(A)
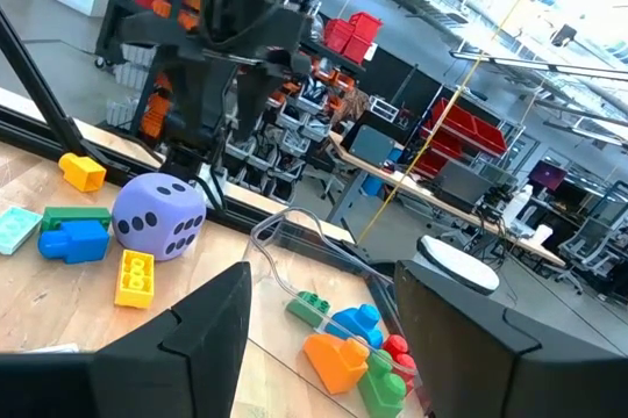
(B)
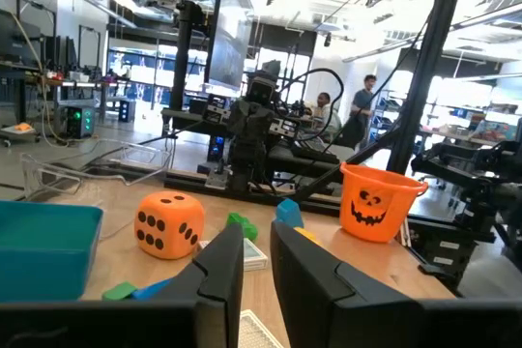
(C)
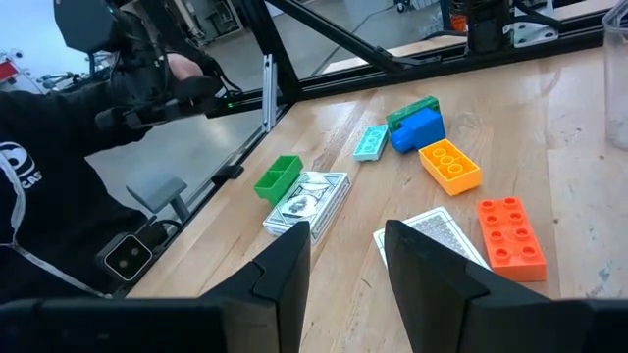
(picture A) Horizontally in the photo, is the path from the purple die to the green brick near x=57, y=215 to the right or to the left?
left

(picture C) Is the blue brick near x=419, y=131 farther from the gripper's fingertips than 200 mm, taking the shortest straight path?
yes

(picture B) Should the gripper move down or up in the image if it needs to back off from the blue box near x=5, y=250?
up

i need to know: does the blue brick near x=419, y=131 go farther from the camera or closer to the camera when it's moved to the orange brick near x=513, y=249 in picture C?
closer

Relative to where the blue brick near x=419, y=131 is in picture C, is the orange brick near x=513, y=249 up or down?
down

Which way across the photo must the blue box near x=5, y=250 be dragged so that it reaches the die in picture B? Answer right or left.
right

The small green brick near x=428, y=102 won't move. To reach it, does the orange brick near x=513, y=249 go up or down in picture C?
up

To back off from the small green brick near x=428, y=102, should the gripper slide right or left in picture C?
left

